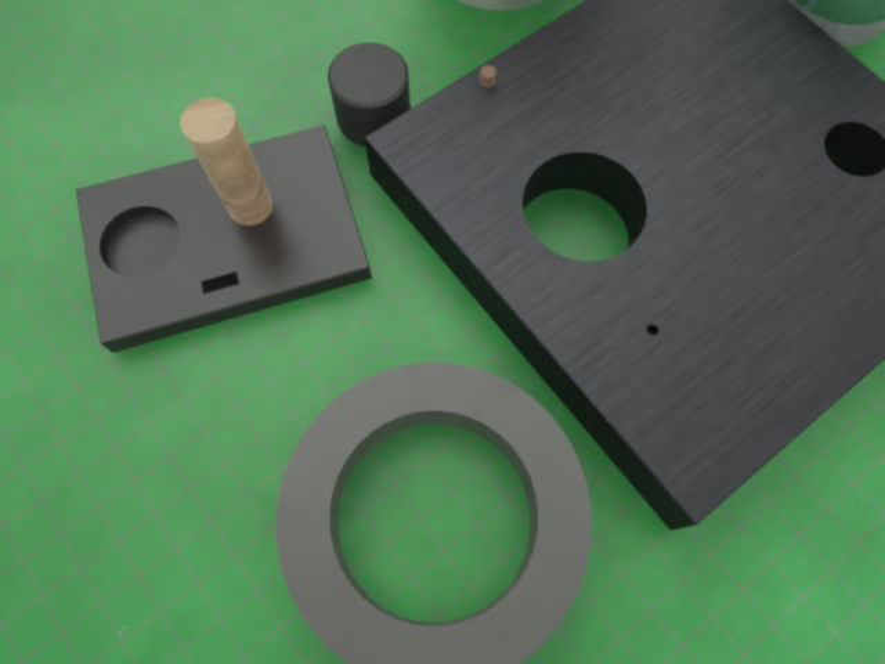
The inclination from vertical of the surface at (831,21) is 1°.
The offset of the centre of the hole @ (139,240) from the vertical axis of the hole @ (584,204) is 19 cm.
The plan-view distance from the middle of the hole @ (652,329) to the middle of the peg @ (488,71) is 13 cm.
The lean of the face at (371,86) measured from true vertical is 90°.
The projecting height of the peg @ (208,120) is 6 cm.
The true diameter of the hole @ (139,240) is 3 cm.
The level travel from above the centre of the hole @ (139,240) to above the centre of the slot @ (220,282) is 4 cm.
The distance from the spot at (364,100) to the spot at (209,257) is 10 cm.
